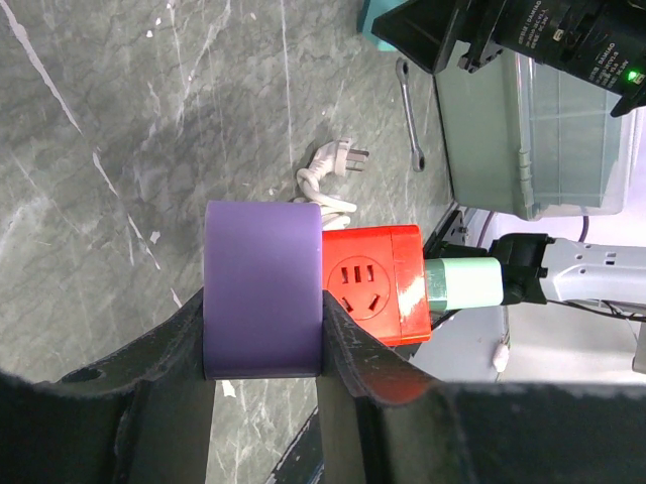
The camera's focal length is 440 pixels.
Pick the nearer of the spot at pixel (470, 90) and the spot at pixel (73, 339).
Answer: Of the spot at pixel (470, 90) and the spot at pixel (73, 339), the one in front from the camera's view is the spot at pixel (73, 339).
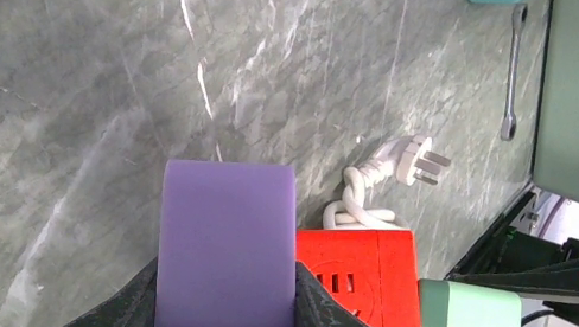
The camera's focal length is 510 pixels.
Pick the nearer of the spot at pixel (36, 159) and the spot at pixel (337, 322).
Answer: Of the spot at pixel (36, 159) and the spot at pixel (337, 322), the one in front from the camera's view is the spot at pixel (337, 322).
